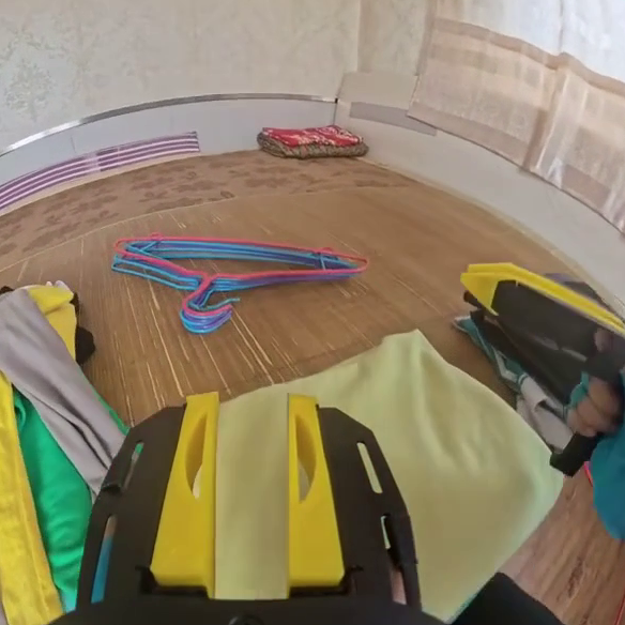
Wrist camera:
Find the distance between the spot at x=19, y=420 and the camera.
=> 20.2 centimetres.
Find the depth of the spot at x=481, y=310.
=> 47.1 centimetres.
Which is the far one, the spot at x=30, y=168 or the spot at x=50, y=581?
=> The spot at x=30, y=168.
